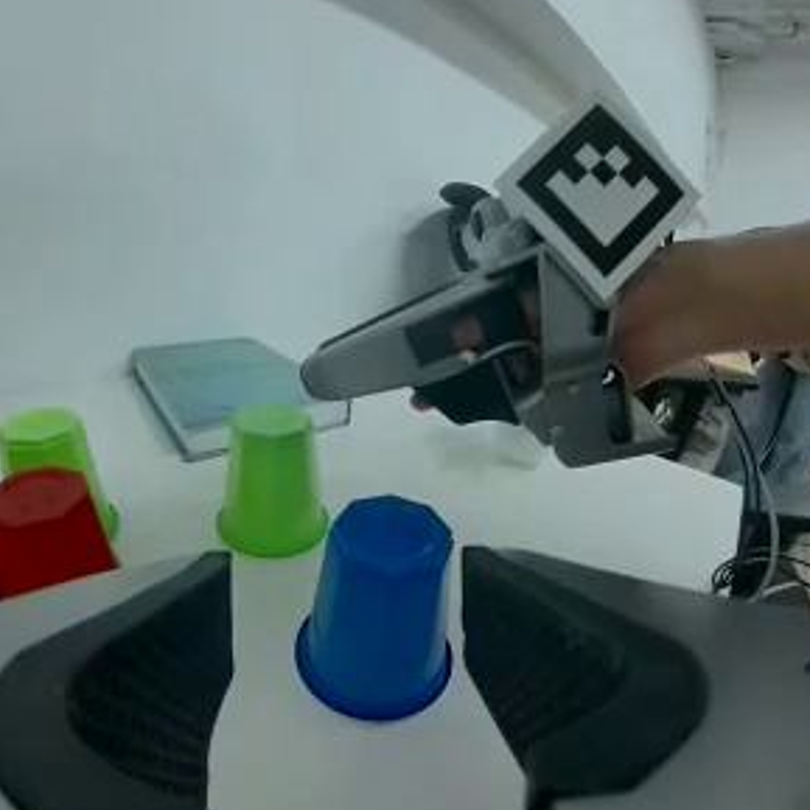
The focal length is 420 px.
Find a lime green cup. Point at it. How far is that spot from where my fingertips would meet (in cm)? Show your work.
Where the fingertips would meet: pixel (382, 547), depth ≈ 11.0 cm
Lime green cup: pixel (273, 517), depth ≈ 23.6 cm
Ahead = object depth - fingertip depth = 23.6 - 11.0 = 12.6 cm
Right of the fingertips ≈ -5.5 cm
Down from the fingertips ≈ 4.3 cm
Total distance = √(ahead² + right² + down²) = √(12.6² + (-5.5)² + 4.3²) = 14.4 cm
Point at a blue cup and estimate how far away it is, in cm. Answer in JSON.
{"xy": [371, 651], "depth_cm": 14.2}
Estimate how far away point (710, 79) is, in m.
2.44
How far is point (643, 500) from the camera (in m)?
0.31
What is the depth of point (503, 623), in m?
0.07
